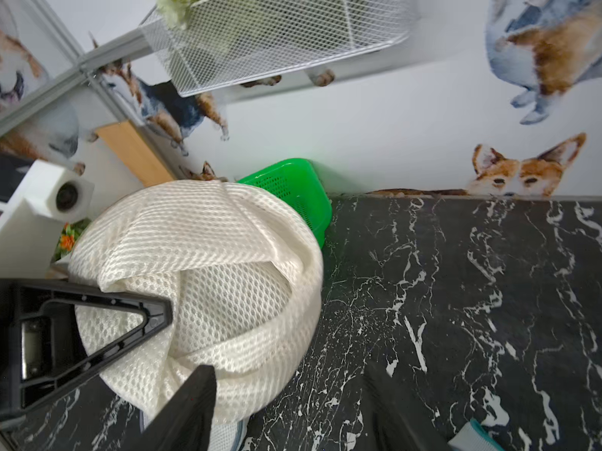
Judging by eye, the laundry bag near column 212, row 244 is 173mm from the camera.
To point right at the laundry bag near column 212, row 244, I need to shift 54mm left and 3mm up.
